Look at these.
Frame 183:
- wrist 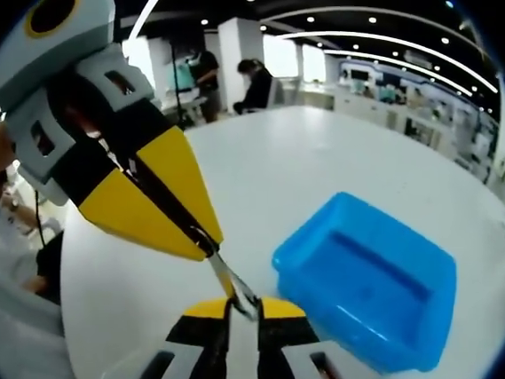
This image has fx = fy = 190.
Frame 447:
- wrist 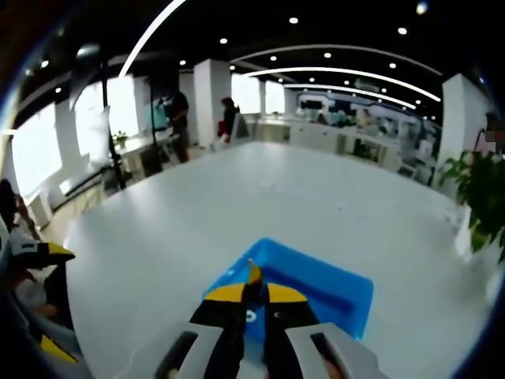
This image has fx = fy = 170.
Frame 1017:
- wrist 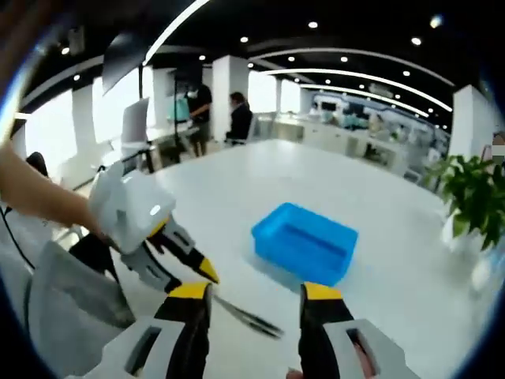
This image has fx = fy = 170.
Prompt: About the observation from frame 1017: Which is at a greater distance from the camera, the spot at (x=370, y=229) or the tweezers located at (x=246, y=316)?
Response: spot at (x=370, y=229)

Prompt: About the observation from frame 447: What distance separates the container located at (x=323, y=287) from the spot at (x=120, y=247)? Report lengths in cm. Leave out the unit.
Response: 38.8

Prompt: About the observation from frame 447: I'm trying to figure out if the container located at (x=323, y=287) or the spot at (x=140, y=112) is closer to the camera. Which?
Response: container located at (x=323, y=287)

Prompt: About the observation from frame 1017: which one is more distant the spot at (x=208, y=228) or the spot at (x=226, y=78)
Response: spot at (x=226, y=78)

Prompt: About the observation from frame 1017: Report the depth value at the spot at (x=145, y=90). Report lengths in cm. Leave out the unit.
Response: 259.6

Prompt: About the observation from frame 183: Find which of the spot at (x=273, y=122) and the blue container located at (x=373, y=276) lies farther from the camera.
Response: spot at (x=273, y=122)

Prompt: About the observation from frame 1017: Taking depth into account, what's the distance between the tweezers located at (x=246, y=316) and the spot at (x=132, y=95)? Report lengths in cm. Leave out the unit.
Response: 414.9

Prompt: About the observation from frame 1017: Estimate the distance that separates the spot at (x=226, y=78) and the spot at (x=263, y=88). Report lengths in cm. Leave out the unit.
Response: 188.8

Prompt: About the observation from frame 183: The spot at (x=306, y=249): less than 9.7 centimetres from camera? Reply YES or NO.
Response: NO

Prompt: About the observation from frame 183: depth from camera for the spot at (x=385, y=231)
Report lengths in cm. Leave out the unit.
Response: 15.9

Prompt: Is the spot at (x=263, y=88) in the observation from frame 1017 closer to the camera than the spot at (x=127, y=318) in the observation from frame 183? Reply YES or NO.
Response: NO

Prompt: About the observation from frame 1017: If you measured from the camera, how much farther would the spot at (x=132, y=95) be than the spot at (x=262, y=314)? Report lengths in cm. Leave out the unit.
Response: 210.5

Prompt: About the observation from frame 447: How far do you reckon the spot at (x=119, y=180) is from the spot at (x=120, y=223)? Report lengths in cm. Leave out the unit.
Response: 45.1

